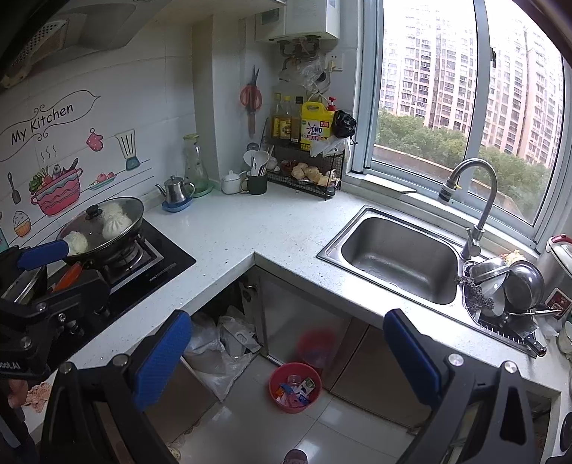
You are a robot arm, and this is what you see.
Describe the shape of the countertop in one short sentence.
The countertop is L-shaped.
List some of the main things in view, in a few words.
Sink, stove, pan, kettle, bottles, window, red bucket
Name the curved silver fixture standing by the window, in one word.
Faucet
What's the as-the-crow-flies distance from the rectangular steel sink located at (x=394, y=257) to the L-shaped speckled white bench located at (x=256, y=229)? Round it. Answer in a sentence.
Measured in 3D, the distance from the rectangular steel sink located at (x=394, y=257) to the L-shaped speckled white bench located at (x=256, y=229) is 59 cm.
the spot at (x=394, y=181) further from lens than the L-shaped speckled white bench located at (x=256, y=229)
Yes
